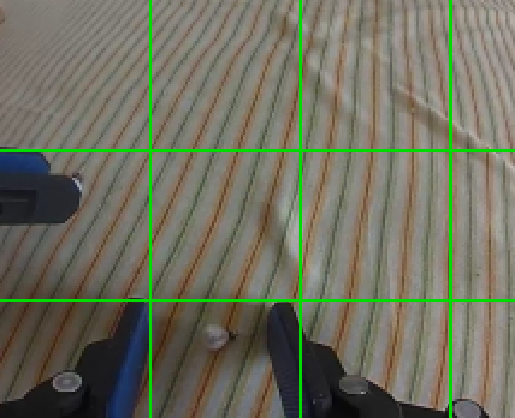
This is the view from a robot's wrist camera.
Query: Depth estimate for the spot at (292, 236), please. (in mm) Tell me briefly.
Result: Depth: 143 millimetres.
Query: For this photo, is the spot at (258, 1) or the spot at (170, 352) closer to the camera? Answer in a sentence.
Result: The spot at (170, 352) is nearer the lens.
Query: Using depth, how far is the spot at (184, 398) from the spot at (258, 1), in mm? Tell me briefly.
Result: About 234 millimetres, straight-line.
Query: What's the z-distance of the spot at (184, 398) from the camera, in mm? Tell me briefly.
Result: Depth: 112 millimetres.
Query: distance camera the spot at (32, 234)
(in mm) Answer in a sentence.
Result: I'd say 146 millimetres.
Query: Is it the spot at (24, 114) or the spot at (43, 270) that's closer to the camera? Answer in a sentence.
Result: The nearer one is the spot at (43, 270).
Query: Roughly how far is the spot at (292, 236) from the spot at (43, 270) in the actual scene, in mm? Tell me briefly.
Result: approx 98 millimetres
